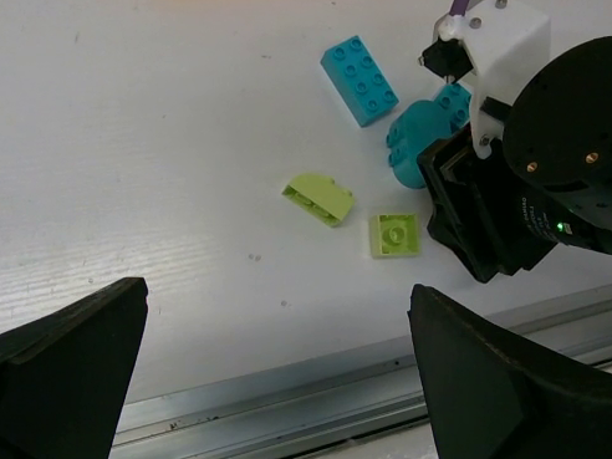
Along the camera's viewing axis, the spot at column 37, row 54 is 354 mm out.
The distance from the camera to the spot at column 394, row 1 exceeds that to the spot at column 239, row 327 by 66 mm.
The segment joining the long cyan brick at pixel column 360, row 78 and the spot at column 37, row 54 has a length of 241 mm.
